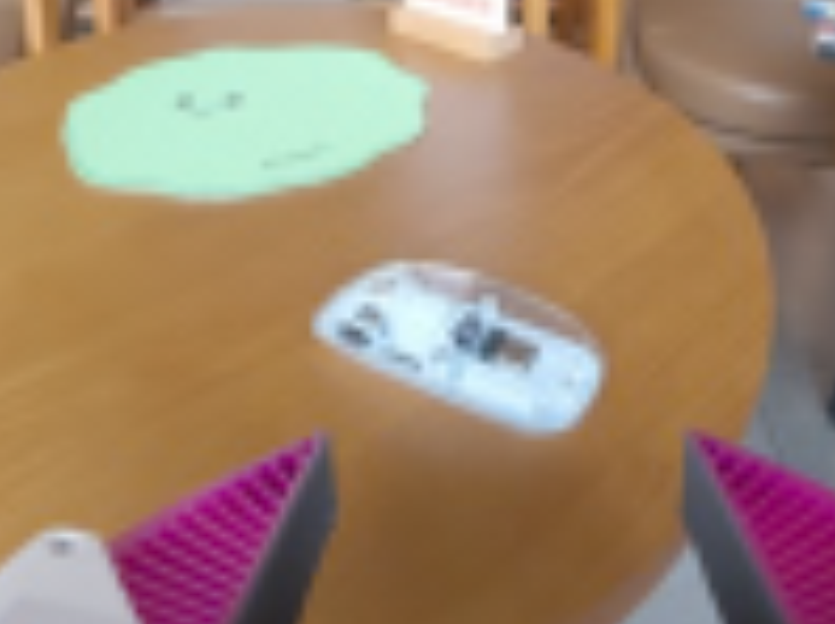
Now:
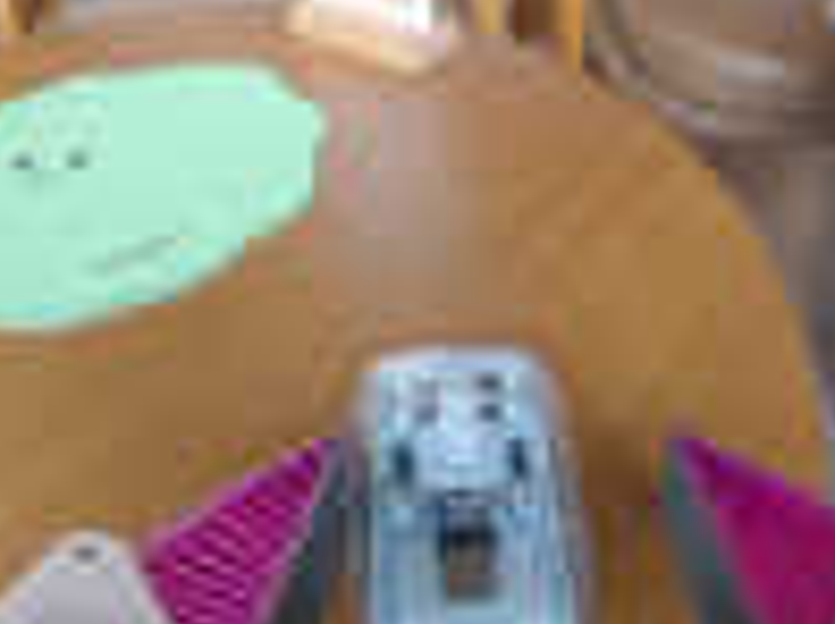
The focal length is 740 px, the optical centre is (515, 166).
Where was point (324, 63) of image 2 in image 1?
[415, 52]
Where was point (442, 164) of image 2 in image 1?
[514, 119]
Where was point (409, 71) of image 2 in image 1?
[485, 62]
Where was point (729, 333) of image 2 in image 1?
[710, 223]
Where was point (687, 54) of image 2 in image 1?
[700, 81]
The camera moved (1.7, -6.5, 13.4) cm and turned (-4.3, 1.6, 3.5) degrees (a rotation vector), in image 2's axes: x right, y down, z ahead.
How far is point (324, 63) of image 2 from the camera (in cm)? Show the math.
Same point in image 1: (415, 52)
Lens distortion: small
Without the rotation = (415, 52) rotated by (4.3, -1.6, -3.5) degrees = (384, 1)
Parallax in y = 1 - 63 = -62 px
Pixels from centre = 1 - 166 = -165 px
Depth = (focal length * move down - pixels from centre * move ahead) / parallax = (740 * (-6.5) - (-165) * 13.4) / (-62) = (-4810 - (-2211)) / (-62) = -2599 / (-62) = 41.9 cm
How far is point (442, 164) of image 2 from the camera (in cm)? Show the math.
Same point in image 1: (514, 119)
Lens distortion: small
Without the rotation = (514, 119) rotated by (4.3, -1.6, -3.5) degrees = (489, 64)
Parallax in y = 64 - 164 = -100 px
Pixels from centre = 64 - 166 = -102 px
Depth = (focal length * move down - pixels from centre * move ahead) / parallax = (740 * (-6.5) - (-102) * 13.4) / (-100) = (-4810 - (-1366.8)) / (-100) = -3443.2 / (-100) = 34.4 cm
